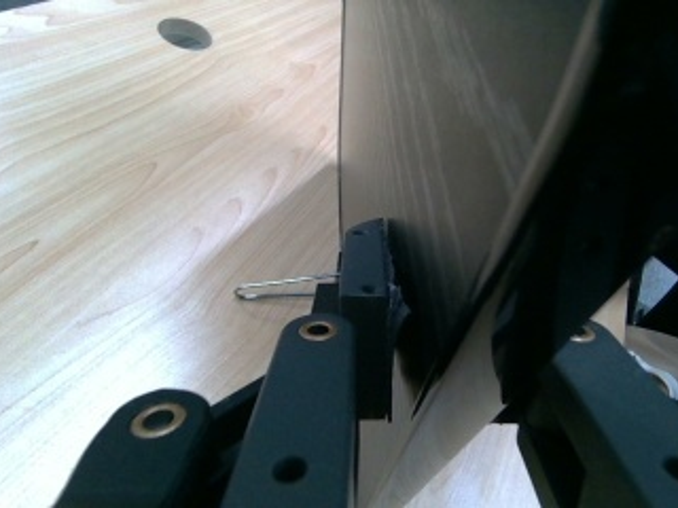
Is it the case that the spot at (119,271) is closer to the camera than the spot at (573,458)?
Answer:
no
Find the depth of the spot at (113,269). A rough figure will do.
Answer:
29 centimeters
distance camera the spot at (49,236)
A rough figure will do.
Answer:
29 centimeters
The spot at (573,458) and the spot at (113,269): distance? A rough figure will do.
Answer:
29 centimeters
